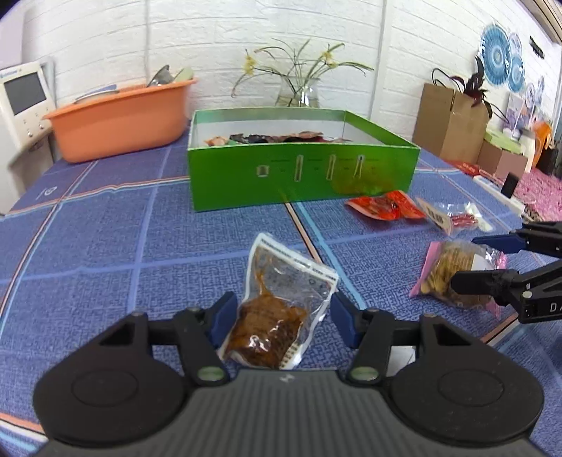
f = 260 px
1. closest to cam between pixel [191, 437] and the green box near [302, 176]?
Pixel [191, 437].
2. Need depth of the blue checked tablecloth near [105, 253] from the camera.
About 20.2 centimeters.
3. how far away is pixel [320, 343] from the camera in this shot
About 15.6 centimeters.
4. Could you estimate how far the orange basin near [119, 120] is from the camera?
About 35.0 centimeters.
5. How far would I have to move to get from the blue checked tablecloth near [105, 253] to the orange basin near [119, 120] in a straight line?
About 28.7 centimeters.
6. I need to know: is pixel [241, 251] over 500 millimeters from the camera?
No.
